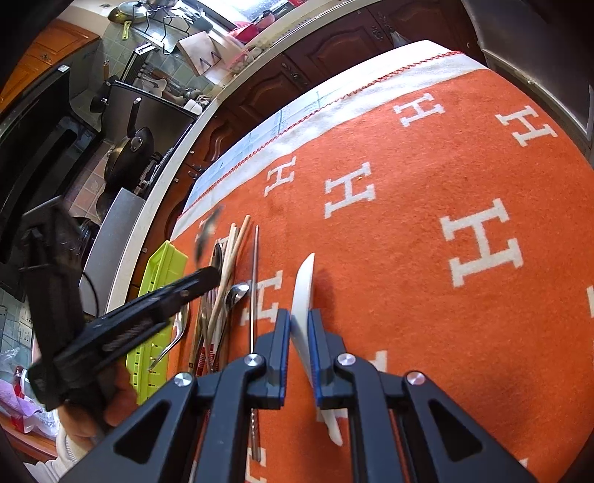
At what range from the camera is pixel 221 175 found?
1.423ft

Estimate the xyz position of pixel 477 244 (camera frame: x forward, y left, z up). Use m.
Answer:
(0.098, -0.102, 0.007)

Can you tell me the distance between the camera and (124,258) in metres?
0.42

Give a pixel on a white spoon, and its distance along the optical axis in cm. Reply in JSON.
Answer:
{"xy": [304, 282], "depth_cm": 13.8}

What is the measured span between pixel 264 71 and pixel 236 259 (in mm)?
829

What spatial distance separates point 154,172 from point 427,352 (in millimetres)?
922

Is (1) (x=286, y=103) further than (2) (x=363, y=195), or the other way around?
(1) (x=286, y=103)

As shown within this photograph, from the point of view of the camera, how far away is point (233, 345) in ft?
0.64

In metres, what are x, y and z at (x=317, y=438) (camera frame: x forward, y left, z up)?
(0.109, -0.013, -0.115)

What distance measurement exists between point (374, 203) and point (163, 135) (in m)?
1.11

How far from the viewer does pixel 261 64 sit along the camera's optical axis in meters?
0.63

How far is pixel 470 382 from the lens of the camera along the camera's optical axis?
74 mm

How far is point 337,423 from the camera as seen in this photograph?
10.6 cm

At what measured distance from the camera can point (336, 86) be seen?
0.30 meters

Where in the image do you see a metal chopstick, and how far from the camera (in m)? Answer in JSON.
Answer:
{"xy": [254, 282], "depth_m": 0.207}

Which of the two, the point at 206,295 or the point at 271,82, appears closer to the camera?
the point at 206,295

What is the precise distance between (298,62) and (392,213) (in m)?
0.84

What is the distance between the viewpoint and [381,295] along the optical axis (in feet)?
0.42

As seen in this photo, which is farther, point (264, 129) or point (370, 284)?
point (264, 129)
